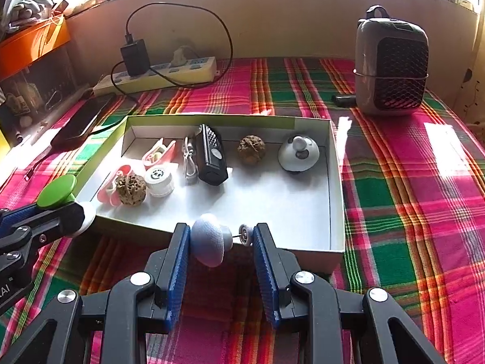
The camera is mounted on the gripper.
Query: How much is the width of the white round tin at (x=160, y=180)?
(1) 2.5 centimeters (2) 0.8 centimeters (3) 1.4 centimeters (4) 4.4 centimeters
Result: 1
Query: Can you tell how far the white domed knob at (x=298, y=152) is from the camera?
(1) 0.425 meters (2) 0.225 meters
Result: 2
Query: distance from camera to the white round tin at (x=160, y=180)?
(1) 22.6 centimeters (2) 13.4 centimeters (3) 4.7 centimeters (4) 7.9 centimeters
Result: 1
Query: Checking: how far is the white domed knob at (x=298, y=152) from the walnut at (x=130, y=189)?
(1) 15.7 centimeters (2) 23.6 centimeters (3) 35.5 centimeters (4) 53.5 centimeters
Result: 1
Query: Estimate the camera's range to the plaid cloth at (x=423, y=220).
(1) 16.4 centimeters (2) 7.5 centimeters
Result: 1
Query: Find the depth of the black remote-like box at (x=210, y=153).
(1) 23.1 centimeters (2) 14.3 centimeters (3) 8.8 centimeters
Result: 1
